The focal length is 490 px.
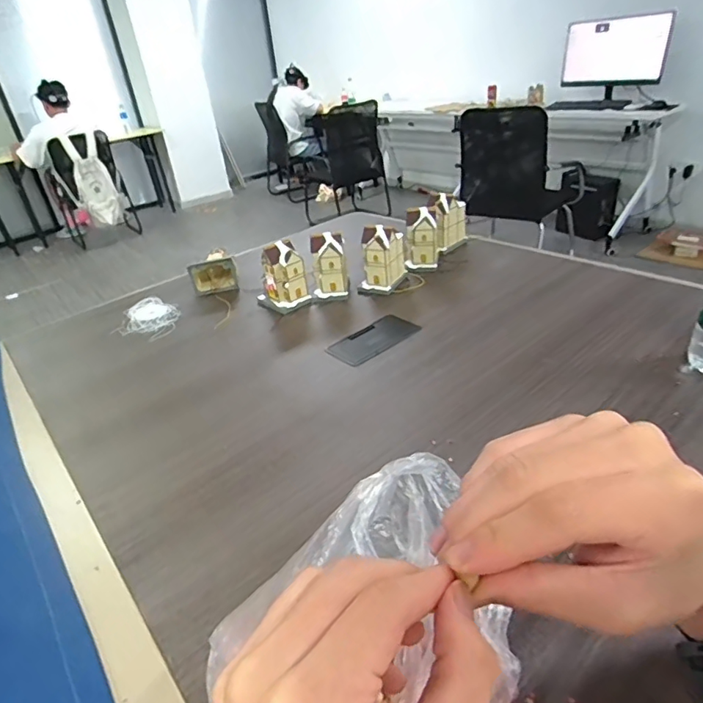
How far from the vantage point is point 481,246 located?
119.6 cm

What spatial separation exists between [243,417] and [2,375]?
19.04 inches

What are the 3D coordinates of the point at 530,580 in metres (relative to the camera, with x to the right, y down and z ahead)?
(0.067, 0.086, 0.183)

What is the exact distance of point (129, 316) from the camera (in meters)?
1.015

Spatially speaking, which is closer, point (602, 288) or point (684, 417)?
point (684, 417)

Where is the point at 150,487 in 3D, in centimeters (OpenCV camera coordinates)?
(-24.9, 16.8, 59.3)

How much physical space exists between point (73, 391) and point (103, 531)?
1.130 feet

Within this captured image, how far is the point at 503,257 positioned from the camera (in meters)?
1.115

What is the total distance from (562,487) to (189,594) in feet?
1.372

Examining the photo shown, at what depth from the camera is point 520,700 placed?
36.5cm

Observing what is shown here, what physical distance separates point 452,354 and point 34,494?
617 millimetres

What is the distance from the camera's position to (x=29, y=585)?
48.8 centimetres

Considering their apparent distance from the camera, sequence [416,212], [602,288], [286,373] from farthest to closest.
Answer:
[416,212] → [602,288] → [286,373]

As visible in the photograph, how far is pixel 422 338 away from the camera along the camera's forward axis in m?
0.845

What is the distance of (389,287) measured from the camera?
1006 mm

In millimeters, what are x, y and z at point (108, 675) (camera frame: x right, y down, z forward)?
(-207, 276, 409)

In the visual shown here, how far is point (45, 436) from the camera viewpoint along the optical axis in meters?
0.696

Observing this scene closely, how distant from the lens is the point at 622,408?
0.659 m

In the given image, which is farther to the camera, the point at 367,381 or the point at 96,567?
the point at 367,381

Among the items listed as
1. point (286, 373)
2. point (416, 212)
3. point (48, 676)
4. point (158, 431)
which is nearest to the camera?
point (48, 676)

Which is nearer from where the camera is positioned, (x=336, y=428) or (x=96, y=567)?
(x=96, y=567)

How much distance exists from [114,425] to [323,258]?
1.618 ft

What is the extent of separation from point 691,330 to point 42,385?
102.3cm
